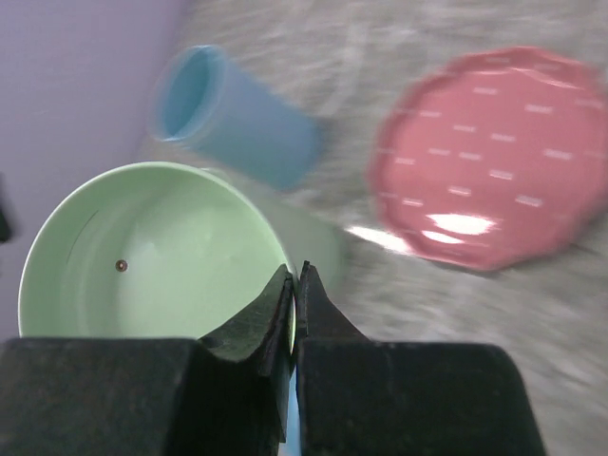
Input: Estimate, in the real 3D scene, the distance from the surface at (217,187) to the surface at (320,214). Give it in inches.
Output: 11
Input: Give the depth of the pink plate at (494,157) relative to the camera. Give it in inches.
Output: 12
